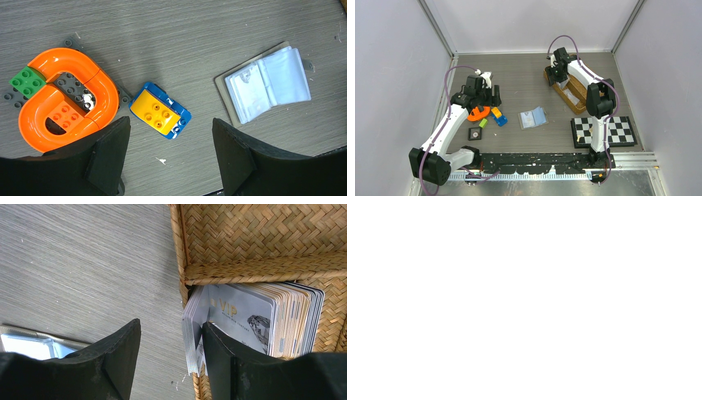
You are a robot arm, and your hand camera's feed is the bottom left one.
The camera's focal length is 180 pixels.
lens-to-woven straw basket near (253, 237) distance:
172 millimeters
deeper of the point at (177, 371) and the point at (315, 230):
the point at (177, 371)
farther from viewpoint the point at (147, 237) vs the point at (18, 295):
the point at (18, 295)
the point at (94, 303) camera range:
226 millimeters
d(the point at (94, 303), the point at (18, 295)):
107 millimeters
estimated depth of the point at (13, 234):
198 millimeters
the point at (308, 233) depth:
165 millimeters
